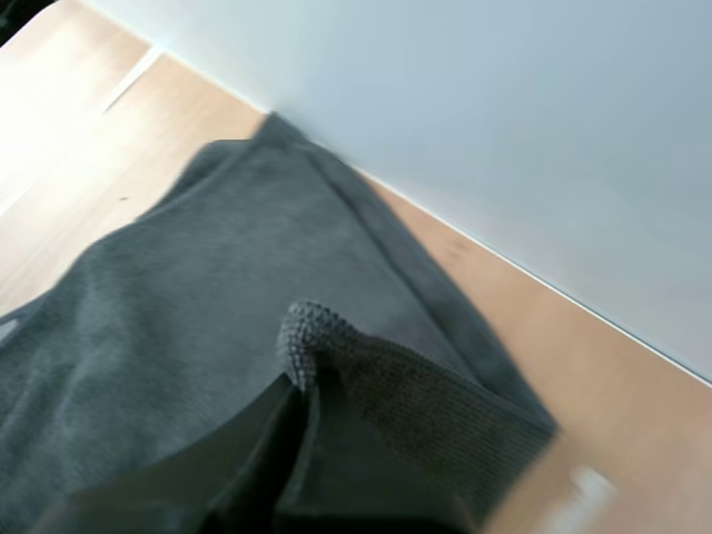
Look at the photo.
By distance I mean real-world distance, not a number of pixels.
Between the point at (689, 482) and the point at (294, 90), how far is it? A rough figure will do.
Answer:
~27 centimeters
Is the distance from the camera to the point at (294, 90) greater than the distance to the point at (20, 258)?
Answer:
no
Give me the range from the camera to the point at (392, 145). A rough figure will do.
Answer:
~22 centimeters
